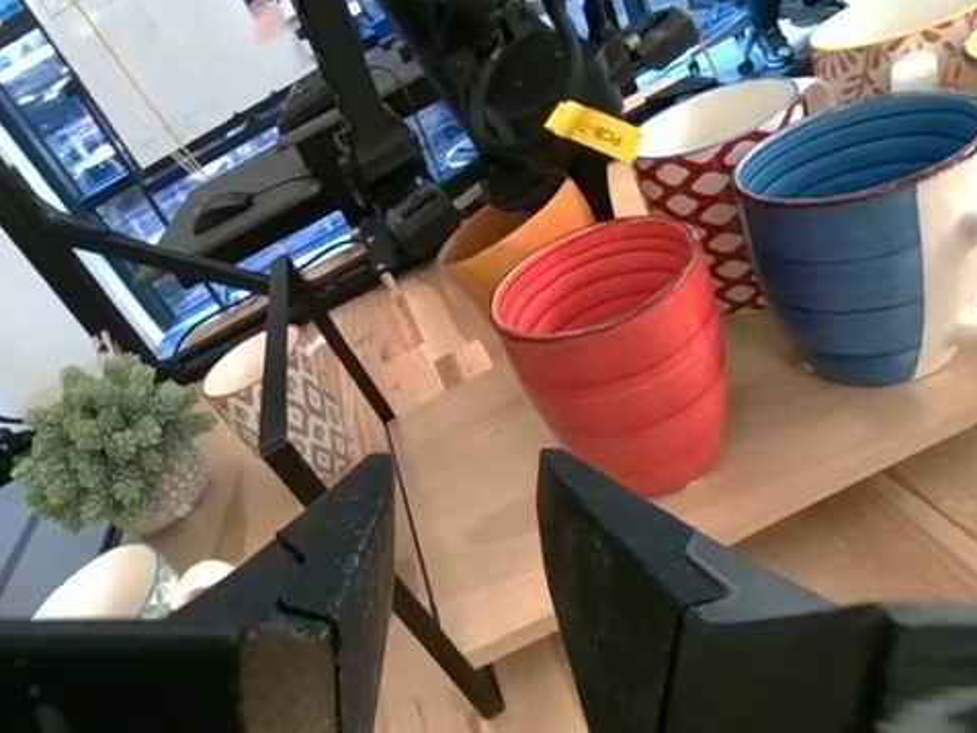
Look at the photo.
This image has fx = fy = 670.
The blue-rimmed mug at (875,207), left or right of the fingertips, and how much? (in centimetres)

15.5 centimetres right

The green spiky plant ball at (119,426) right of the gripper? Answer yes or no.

No

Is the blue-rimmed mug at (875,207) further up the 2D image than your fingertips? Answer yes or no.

Yes

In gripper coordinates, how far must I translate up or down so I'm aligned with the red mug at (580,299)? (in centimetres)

2.6 centimetres down

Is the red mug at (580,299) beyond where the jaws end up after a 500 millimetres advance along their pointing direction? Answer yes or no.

No

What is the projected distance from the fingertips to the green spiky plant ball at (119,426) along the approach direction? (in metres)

Roughly 0.354 metres

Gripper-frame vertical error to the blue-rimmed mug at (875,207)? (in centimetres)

2.6 centimetres up

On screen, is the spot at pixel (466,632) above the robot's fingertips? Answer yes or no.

No

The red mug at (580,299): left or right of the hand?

Right

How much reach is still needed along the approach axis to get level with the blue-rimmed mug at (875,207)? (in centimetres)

Roughly 14.0 centimetres

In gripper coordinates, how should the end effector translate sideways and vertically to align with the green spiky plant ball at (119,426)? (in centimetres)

22.3 centimetres left, 16.2 centimetres down

